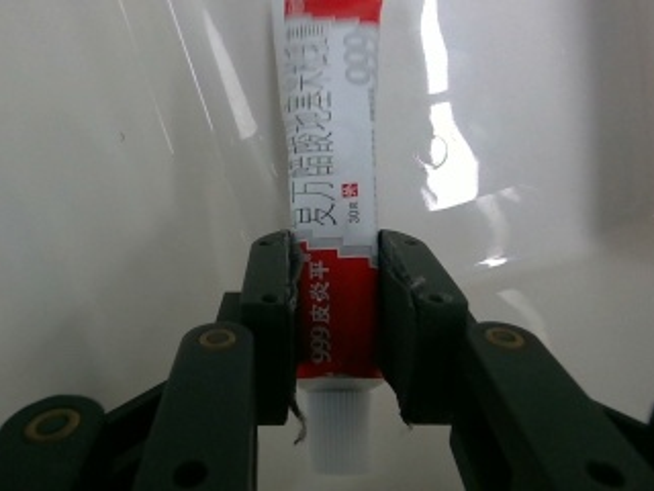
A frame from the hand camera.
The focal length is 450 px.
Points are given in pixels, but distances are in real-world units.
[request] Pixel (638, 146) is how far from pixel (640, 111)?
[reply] 1.2 cm
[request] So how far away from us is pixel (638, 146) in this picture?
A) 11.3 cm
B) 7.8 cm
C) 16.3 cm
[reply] C) 16.3 cm
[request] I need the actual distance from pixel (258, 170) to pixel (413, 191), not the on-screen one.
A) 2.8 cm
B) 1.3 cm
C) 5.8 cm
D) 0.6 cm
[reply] C) 5.8 cm
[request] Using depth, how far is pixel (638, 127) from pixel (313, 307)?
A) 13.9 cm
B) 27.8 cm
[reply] A) 13.9 cm
